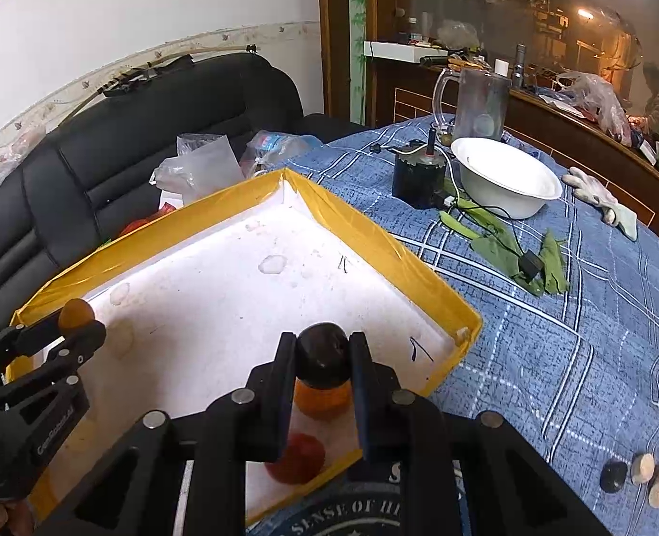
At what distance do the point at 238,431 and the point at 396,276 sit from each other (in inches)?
6.89

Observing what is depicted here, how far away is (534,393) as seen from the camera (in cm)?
16.1

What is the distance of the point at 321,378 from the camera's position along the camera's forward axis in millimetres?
107

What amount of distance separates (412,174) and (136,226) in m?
0.538

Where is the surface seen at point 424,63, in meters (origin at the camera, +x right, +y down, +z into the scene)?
(0.302, -0.638, 0.717)

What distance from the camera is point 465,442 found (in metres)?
0.063

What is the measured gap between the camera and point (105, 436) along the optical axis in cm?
13.4

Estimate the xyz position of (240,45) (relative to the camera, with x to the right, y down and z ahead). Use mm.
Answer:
(-369, -950, 944)

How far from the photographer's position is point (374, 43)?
785 millimetres

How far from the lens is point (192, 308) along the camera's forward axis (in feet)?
0.700

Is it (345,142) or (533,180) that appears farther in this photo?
(345,142)

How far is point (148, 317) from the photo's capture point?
20.5 cm

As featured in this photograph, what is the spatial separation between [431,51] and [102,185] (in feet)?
3.705

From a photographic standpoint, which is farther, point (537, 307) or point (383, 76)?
point (383, 76)

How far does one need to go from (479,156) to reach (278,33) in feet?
4.063

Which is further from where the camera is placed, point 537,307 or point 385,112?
point 385,112

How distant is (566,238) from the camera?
0.907 ft
